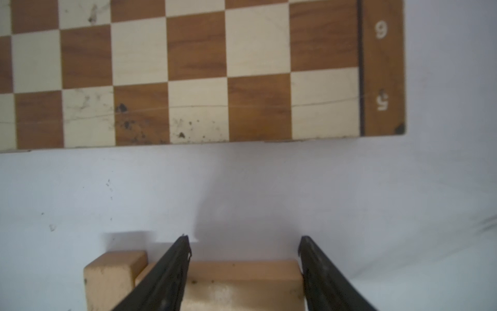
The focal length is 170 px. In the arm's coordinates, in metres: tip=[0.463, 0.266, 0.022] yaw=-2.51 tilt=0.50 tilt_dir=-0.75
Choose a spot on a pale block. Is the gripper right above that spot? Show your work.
Pale block: pixel (242, 280)
Spot straight below the gripper: (245, 241)
Offset right in the picture ≈ 0.000 m
Offset up in the picture ≈ -0.012 m
Picture right, in the arm's axes = (cos(yaw), sin(yaw)) = (cos(-2.51), sin(-2.51)) = (-0.807, -0.590)
Picture up, in the arm's axes = (-sin(yaw), cos(yaw)) = (0.590, -0.807)
Move = offset right × picture right + offset up × picture up = 0.000 × (-0.807, -0.590) + (-0.012) × (0.590, -0.807) = (-0.007, 0.010) m
Target = tip + move = (0.463, 0.266) + (-0.007, 0.010) = (0.456, 0.276) m
Length of the move = √((-0.007)² + 0.010²) = 0.012 m
Lined up (within 0.02 m)? 0.012 < 0.02, so yes
